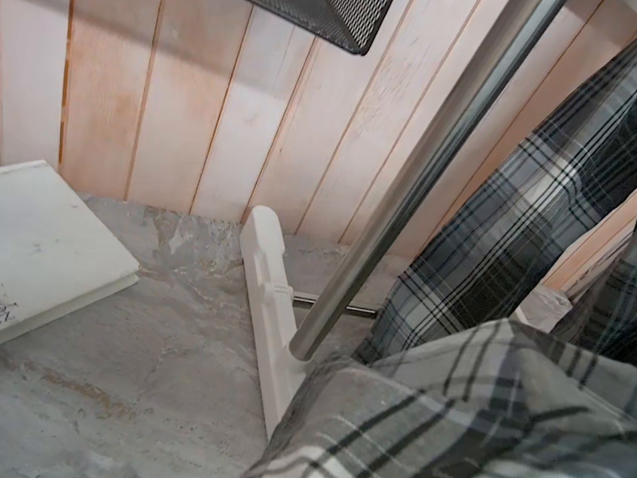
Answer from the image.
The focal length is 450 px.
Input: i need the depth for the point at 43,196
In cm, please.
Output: 41.0 cm
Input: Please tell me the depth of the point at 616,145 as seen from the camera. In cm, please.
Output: 41.6 cm
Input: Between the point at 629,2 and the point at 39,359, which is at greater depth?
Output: the point at 629,2
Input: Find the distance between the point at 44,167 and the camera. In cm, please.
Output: 43.4 cm
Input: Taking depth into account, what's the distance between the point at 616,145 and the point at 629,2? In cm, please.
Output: 15.3 cm
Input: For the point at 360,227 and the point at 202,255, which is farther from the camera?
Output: the point at 360,227
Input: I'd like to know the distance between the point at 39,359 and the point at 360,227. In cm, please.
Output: 41.0 cm
